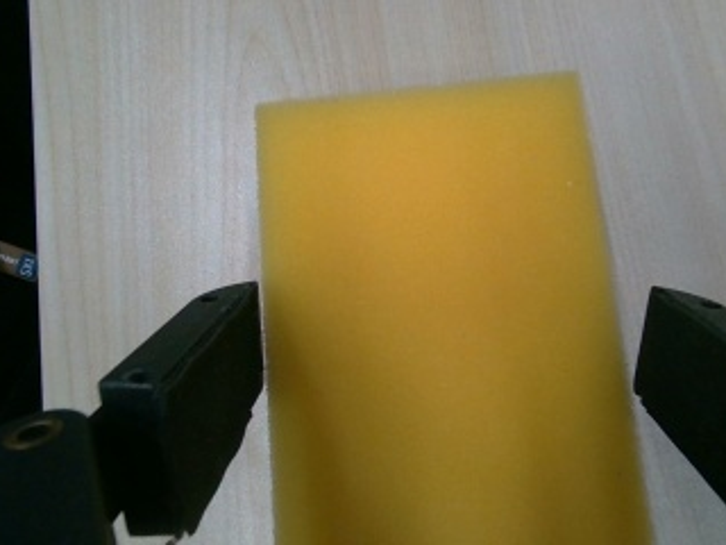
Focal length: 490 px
How far does the camera sit from the surface at <155, 269>?
1: 0.082 meters 2: 0.253 meters 3: 0.144 meters
3: 0.144 meters
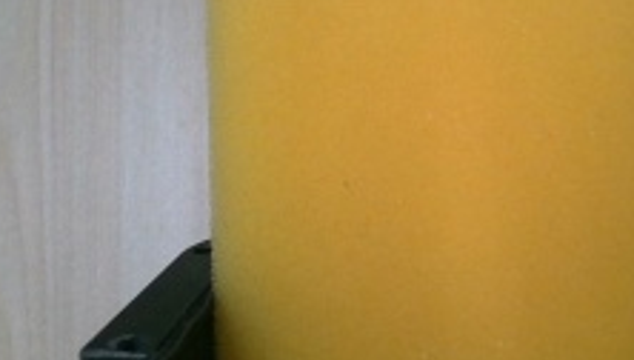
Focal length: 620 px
How far does the camera sit from the surface at <172, 358>?
1: 0.193 meters 2: 0.115 meters 3: 0.068 meters 4: 0.041 meters
3: 0.068 meters
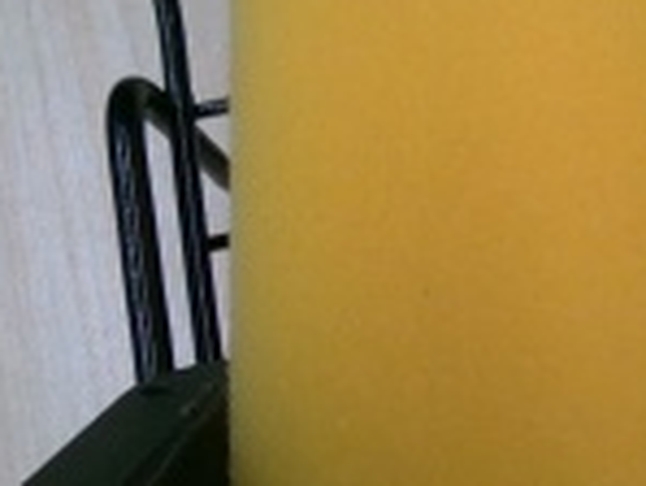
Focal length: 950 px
How far does the camera sit from the surface at <600, 193>?
1: 0.069 meters 2: 0.110 meters
1: 0.069 meters
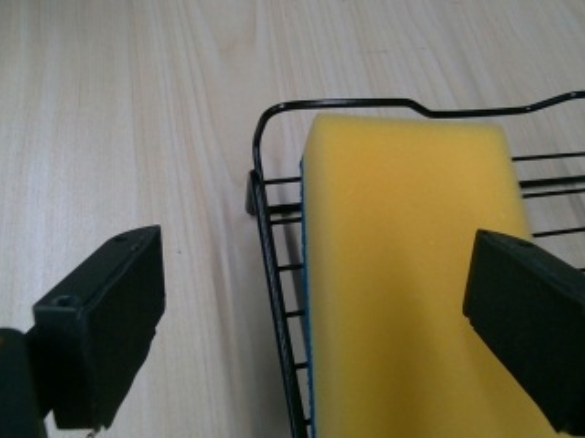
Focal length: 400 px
How far does the camera sit from the surface at <114, 254>?
1: 0.133 meters 2: 0.077 meters
2: 0.077 meters
